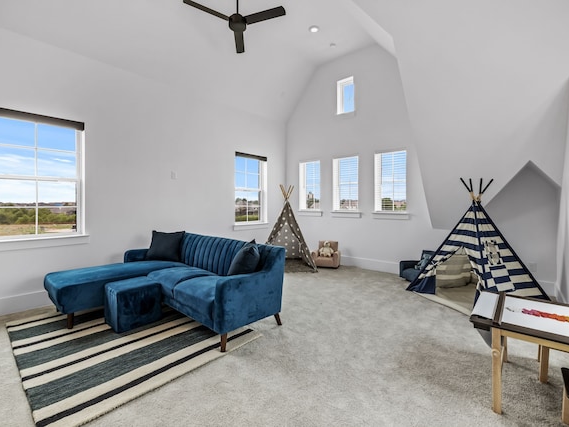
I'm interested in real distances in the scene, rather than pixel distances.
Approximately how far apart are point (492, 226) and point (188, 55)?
4737mm

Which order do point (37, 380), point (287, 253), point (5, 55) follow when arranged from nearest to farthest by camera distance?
point (37, 380)
point (5, 55)
point (287, 253)

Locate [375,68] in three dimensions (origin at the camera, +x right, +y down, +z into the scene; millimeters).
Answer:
(1609, -2549, 5120)

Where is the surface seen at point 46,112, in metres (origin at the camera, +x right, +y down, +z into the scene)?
(-2.81, -1.20, 3.63)

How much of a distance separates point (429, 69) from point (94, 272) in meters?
4.19

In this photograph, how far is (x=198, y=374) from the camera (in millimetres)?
2167

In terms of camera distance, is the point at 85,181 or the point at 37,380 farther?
the point at 85,181

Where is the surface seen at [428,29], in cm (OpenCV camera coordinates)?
(144, -183, 287)

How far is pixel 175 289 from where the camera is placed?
287 cm

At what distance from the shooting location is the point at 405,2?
2814mm

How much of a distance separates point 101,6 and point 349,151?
413 centimetres

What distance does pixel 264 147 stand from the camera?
622 cm

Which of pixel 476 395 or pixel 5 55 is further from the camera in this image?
pixel 5 55

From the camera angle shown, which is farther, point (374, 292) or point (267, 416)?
point (374, 292)

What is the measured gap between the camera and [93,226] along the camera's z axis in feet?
13.2

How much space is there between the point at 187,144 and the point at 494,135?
437 cm

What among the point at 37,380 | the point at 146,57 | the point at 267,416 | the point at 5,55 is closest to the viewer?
the point at 267,416

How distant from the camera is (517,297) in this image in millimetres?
2081

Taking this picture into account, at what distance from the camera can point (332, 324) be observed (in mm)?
3011

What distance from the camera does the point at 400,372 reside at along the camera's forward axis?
2.13 m

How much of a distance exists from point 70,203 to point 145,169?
1028 millimetres

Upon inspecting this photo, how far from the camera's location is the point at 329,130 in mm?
5916

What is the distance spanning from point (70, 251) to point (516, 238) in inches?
235
